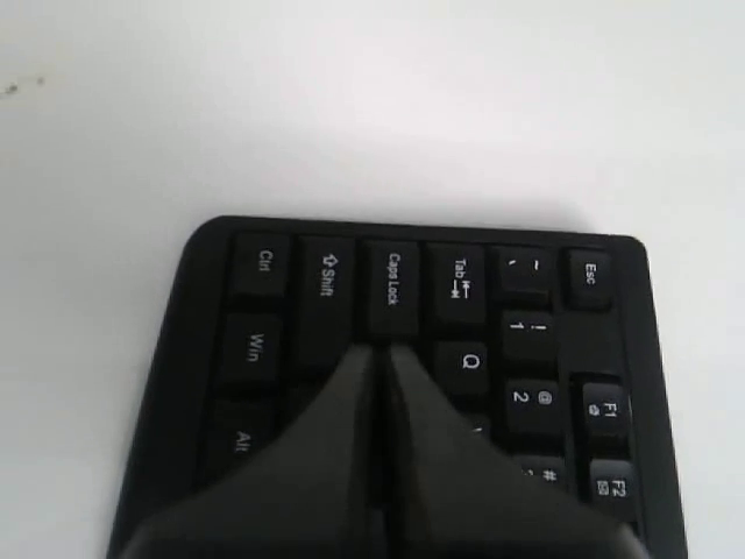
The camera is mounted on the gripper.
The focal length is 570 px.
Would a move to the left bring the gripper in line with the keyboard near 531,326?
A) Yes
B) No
B
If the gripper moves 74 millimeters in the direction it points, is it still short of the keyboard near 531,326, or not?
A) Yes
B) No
B
